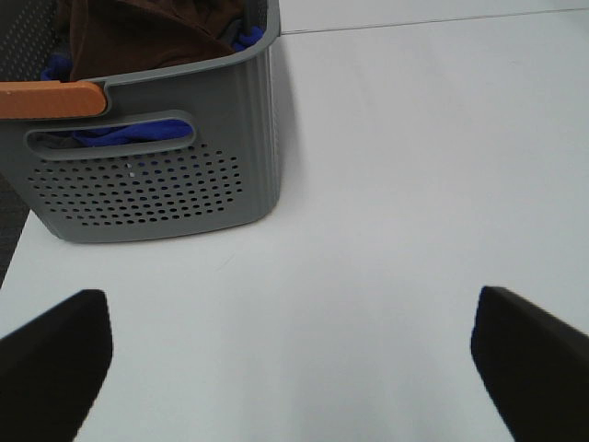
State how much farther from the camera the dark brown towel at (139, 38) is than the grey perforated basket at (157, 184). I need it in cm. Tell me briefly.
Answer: It's 10.9 centimetres deeper.
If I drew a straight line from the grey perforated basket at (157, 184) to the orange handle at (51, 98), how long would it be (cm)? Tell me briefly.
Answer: It comes to 11.0 centimetres.
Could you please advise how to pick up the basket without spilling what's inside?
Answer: Lift it level by its handles.
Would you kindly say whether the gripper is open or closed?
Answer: It is open.
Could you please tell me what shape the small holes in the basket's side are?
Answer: Round or oval.
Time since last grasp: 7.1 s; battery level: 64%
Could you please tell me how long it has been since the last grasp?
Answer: It has been 7.1 s since the last grasp.
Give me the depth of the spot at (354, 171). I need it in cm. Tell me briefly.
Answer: Approximately 50.3 centimetres.
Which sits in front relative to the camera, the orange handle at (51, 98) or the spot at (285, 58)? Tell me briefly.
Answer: It's the orange handle at (51, 98).
